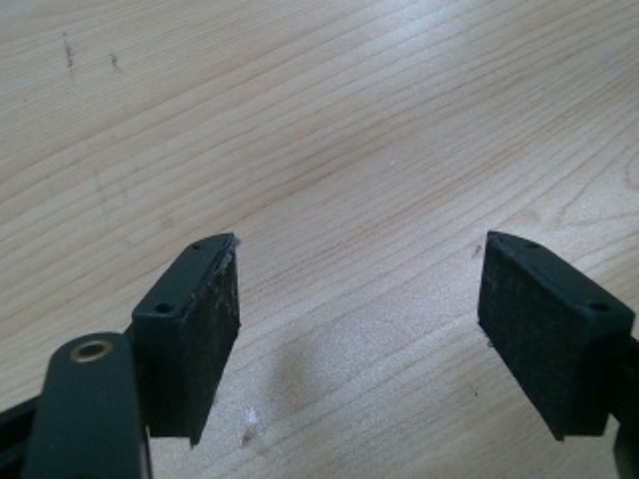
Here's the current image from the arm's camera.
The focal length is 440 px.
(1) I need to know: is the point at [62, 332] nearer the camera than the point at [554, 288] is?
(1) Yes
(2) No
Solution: 2
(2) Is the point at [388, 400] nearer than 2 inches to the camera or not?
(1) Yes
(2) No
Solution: 2
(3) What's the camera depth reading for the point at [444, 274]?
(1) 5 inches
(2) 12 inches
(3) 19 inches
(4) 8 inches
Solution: 1
